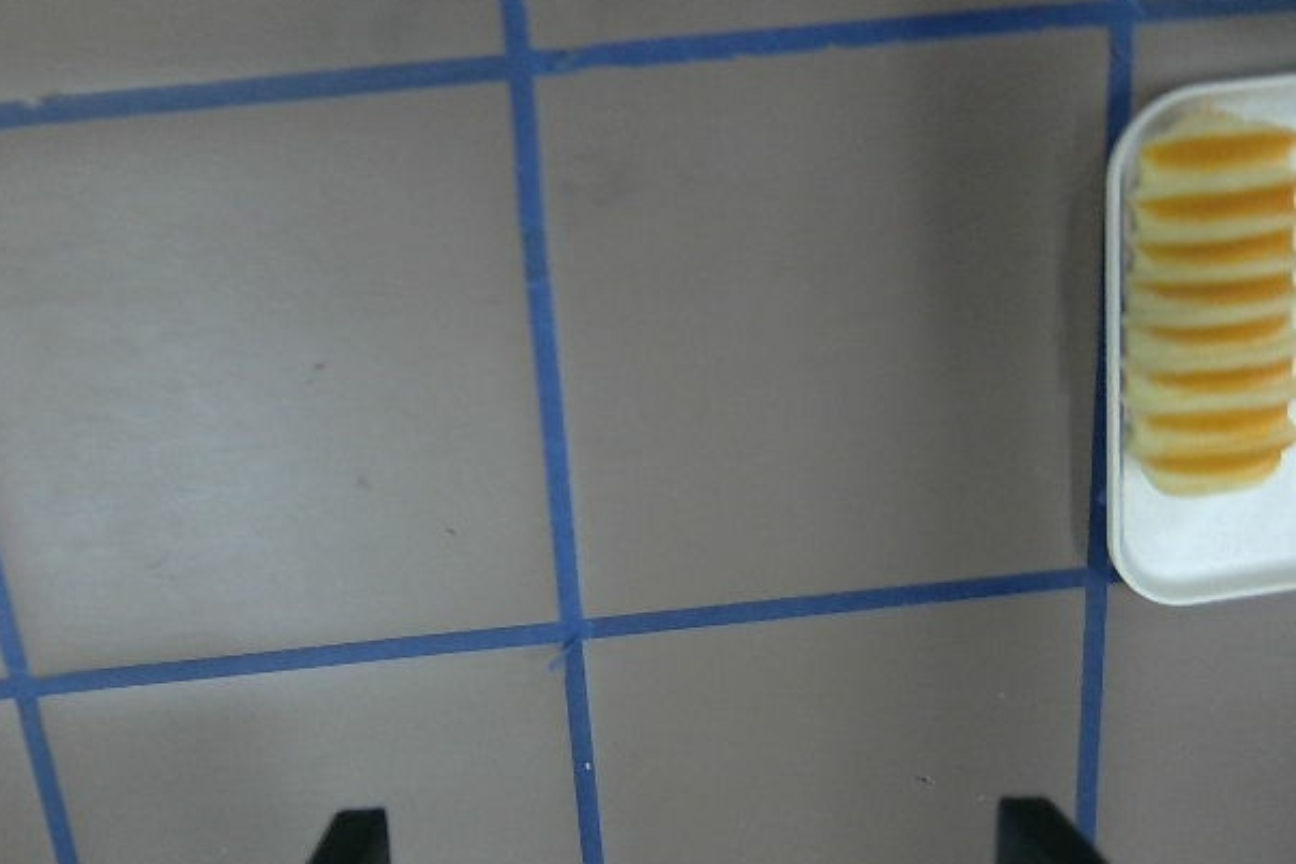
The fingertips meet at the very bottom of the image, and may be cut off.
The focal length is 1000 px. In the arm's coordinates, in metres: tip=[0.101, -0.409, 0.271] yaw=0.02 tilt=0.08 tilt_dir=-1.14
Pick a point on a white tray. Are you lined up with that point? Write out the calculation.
White tray: pixel (1213, 546)
Going straight down, the gripper lands at: (619, 480)
Error right in the image ≈ 0.266 m
Error up in the image ≈ -0.039 m
Image right, in the arm's axes = (cos(yaw), sin(yaw)) = (cos(0.02), sin(0.02)) = (1.000, 0.020)
Image up, in the arm's axes = (-sin(yaw), cos(yaw)) = (-0.020, 1.000)
Move = error right · image right + error up · image up = 0.266 · (1.000, 0.020) + (-0.039) · (-0.020, 1.000) = (0.267, -0.034) m
Goal = tip + move = (0.101, -0.409) + (0.267, -0.034) = (0.368, -0.443) m
Length of the move = √(0.267² + (-0.034)²) = 0.269 m
Lined up (within 0.02 m)? 0.269 ≥ 0.02, so no
